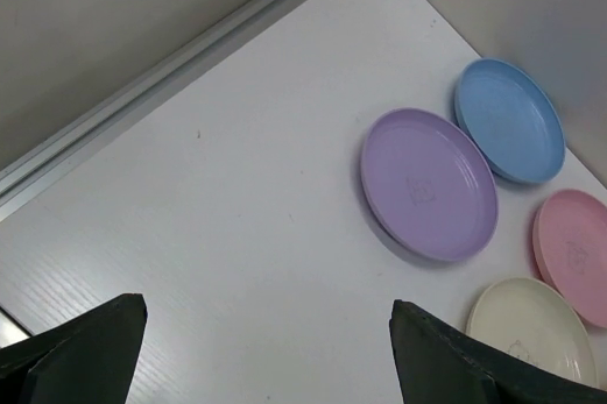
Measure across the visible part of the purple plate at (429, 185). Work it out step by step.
Real size ≈ 19.8 cm
Opposite edges: (371, 128), (486, 243)
Size in the image = √((486 - 371)² + (243 - 128)²) = 163 px
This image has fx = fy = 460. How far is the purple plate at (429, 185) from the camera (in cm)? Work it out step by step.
Depth = focal length × real size / size in the image = 460 × 19.8 / 163 = 55.9 cm
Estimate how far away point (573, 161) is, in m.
0.710
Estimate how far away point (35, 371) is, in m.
0.086
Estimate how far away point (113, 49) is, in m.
0.437
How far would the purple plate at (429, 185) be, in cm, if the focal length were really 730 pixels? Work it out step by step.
Depth = focal length × real size / size in the image = 730 × 19.8 / 163 = 88.7 cm
